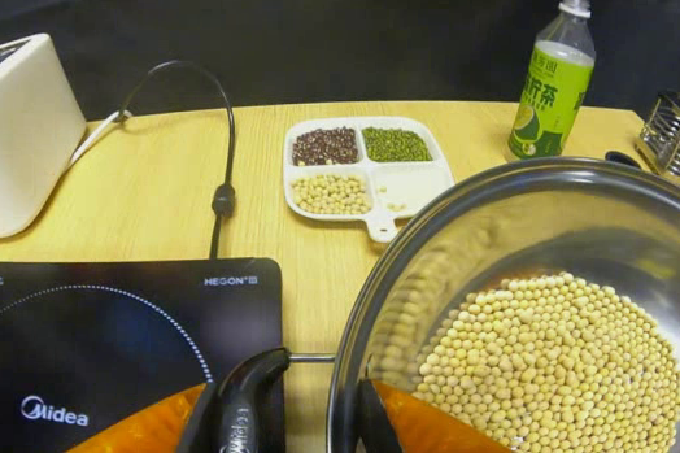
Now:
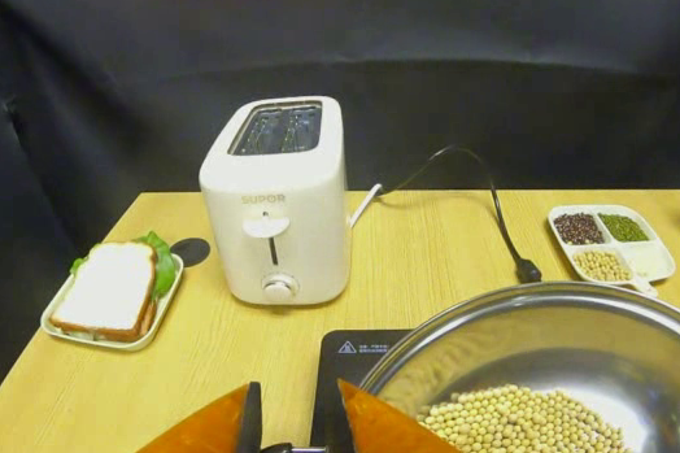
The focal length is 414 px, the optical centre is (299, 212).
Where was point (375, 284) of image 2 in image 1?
[67, 216]
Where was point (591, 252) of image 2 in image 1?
[327, 175]
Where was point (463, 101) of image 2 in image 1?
[217, 16]
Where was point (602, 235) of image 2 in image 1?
[356, 154]
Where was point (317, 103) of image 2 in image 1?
[27, 41]
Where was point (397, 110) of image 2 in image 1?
[145, 35]
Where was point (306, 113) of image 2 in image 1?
[9, 53]
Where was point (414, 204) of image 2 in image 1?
[151, 129]
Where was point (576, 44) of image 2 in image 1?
out of view
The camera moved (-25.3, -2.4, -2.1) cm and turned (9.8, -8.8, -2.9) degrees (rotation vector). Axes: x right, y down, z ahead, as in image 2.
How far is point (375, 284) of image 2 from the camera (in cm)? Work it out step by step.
Match in image 1: (67, 216)
Lens distortion: too large to triangulate
Depth by eye ~ 41.0 cm
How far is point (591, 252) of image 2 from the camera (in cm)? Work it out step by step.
Match in image 1: (327, 175)
Lens distortion: too large to triangulate
Depth by eye ~ 39.2 cm
